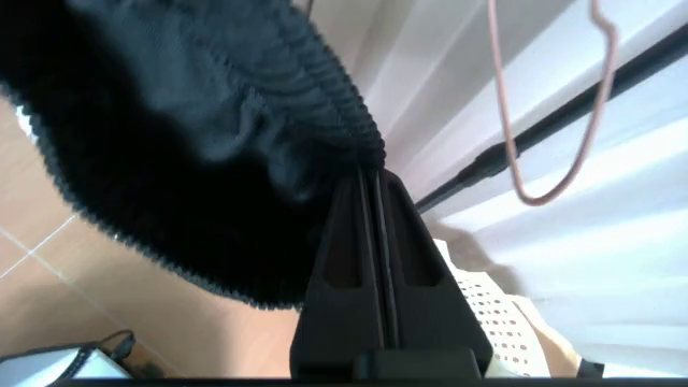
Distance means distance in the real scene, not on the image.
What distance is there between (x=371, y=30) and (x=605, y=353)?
123.9cm

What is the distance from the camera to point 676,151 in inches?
20.83

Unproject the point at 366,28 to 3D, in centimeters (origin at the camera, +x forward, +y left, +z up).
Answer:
(70.6, -5.0, 33.9)

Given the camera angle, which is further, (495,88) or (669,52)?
(495,88)

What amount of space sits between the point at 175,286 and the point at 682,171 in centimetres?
116.4

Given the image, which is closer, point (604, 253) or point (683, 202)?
point (683, 202)

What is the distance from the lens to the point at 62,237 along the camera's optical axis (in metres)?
0.966

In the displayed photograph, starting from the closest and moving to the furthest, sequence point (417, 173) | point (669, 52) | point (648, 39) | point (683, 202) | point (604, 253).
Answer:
1. point (669, 52)
2. point (648, 39)
3. point (683, 202)
4. point (604, 253)
5. point (417, 173)

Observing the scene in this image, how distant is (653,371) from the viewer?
101.3 cm

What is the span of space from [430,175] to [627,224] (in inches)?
18.20

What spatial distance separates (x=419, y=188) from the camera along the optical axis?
107.5 centimetres

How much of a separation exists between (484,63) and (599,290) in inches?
27.80

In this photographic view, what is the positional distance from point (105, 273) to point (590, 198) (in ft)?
4.011

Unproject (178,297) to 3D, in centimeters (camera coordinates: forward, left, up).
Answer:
(99.5, 46.8, -29.6)

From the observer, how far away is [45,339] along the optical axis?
0.889 m

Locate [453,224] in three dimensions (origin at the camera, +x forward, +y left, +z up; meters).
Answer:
(1.106, -0.356, -0.095)

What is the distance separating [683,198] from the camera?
0.580 m

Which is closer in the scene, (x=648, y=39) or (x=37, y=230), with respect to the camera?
(x=648, y=39)

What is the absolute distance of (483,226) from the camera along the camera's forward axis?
101.7 cm

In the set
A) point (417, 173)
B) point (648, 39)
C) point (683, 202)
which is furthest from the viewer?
point (417, 173)

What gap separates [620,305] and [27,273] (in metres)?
1.571

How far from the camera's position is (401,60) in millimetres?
717

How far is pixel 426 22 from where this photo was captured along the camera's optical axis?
24.21 inches
